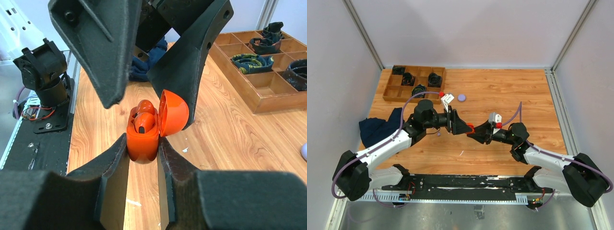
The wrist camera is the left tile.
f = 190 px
Checking: how far is the surface at column 103, row 46 from the surface at column 200, row 160? Answer: 11.7in
What distance separates the wooden tray @ column 259, row 102 from the camera? Answer: 16.0in
Compared with the surface at column 200, row 160, is the surface at column 169, row 131 farther from the camera? Answer: no
Which sits in front relative to the camera, the surface at column 128, row 144 or the surface at column 151, row 33? Answer: the surface at column 128, row 144
